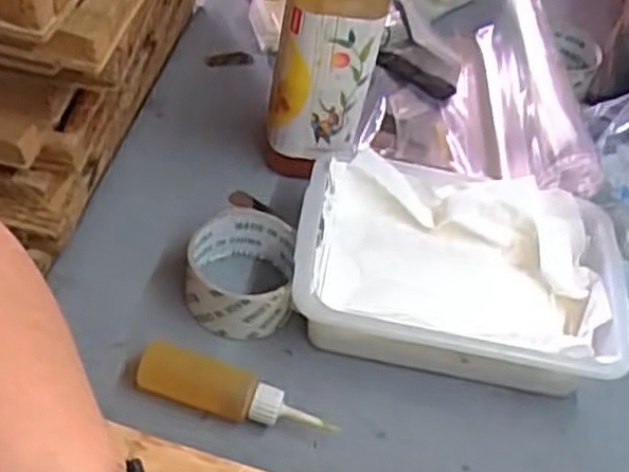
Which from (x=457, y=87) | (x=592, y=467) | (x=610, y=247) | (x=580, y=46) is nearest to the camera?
(x=592, y=467)

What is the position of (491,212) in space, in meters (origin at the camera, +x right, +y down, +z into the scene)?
(0.139, -0.019, 0.639)

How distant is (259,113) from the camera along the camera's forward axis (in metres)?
0.757

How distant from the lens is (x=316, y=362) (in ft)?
1.933

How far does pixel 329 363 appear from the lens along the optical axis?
59.0 centimetres

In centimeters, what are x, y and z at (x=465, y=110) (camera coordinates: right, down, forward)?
(15.5, -12.9, 83.7)

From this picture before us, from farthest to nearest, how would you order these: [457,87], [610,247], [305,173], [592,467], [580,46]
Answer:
1. [580,46]
2. [457,87]
3. [305,173]
4. [610,247]
5. [592,467]

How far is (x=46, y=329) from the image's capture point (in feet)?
0.896

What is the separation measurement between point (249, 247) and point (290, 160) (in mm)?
104

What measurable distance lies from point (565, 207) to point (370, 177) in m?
0.157

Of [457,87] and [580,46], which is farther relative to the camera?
[580,46]

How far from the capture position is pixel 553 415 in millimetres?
586

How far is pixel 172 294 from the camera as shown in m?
0.607

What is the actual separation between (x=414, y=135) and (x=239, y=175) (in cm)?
18.4

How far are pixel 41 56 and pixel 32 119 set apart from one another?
0.075 m

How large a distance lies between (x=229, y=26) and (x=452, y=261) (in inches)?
15.36

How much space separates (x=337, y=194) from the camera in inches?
25.25

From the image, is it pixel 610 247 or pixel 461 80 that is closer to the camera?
pixel 610 247

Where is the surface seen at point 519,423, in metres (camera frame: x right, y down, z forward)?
(0.145, 0.133, 0.576)

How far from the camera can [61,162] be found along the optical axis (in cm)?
57.1

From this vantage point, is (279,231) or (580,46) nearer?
(279,231)

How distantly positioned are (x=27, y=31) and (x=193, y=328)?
253 millimetres

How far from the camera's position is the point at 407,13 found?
2.919ft
